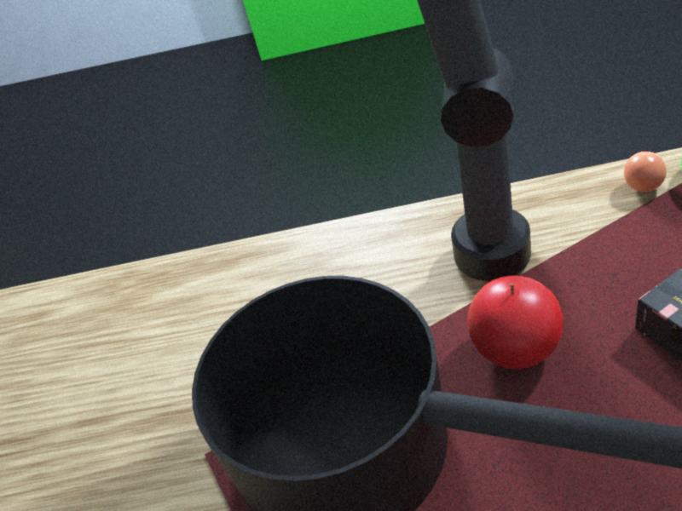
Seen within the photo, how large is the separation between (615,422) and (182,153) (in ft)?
7.050

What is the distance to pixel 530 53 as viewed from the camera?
7.998ft

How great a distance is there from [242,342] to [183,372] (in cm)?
11.0

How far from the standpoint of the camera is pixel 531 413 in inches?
17.75

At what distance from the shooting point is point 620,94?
7.199 ft

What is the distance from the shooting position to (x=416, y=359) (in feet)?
1.940

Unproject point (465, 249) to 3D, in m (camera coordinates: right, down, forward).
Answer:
(0.107, -0.005, 0.662)

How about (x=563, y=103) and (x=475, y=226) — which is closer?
(x=475, y=226)

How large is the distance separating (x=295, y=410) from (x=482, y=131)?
26.0cm

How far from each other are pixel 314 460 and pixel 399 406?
0.251ft

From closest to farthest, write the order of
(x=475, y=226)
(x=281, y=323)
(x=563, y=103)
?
(x=281, y=323) < (x=475, y=226) < (x=563, y=103)

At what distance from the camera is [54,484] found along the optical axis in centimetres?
61.6

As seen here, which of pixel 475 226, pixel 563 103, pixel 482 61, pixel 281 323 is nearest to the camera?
pixel 482 61

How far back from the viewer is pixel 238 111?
2544 mm

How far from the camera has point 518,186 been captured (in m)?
0.755

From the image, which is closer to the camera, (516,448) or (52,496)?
(516,448)

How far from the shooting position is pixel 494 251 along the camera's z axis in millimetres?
651

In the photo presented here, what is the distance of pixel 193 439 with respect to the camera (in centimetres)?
61.9

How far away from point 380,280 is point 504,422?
10.42 inches

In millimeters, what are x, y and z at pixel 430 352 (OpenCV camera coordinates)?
(62, 67, 530)

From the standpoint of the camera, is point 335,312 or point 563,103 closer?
point 335,312

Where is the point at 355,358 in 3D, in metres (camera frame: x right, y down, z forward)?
(0.012, 0.086, 0.637)

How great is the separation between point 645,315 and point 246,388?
31.3cm
